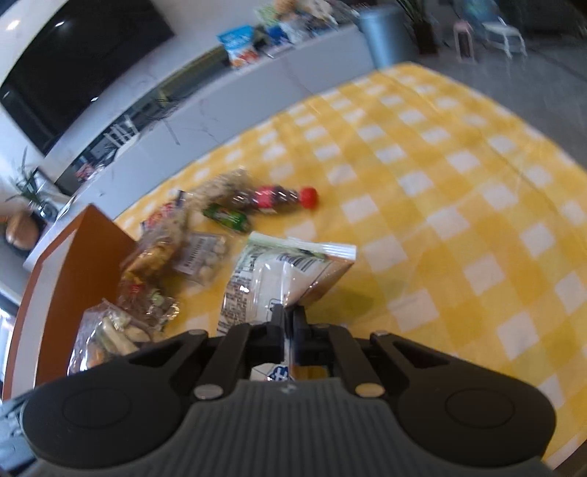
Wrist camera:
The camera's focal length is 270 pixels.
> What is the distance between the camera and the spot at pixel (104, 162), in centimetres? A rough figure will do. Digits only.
140
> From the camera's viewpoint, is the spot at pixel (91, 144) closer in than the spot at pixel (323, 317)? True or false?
false
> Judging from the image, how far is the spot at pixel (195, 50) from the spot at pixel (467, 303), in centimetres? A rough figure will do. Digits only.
164
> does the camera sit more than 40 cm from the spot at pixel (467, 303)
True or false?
false
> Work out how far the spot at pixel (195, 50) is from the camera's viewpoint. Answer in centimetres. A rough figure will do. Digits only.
116
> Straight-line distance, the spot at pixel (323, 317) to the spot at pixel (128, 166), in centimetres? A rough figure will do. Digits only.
156
